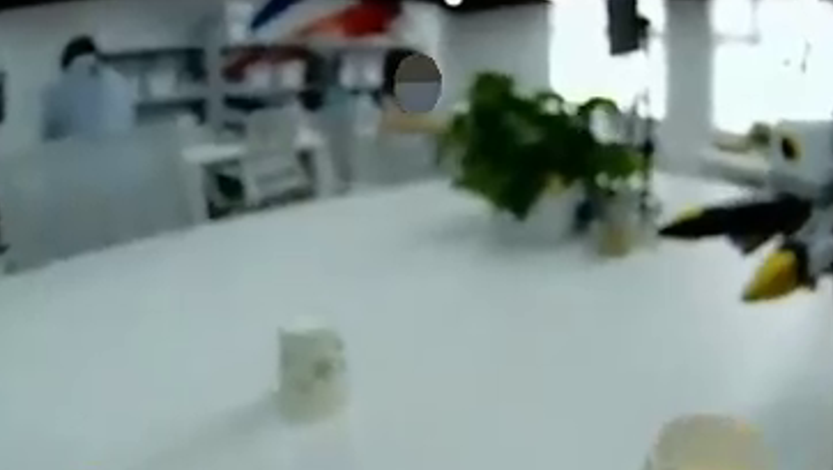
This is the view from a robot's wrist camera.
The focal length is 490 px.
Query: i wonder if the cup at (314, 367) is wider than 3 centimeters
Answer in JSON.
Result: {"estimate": true}
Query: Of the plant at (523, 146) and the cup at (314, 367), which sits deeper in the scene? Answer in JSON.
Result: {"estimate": "plant"}
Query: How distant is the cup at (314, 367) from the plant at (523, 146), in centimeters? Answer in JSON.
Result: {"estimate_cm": 52.5}
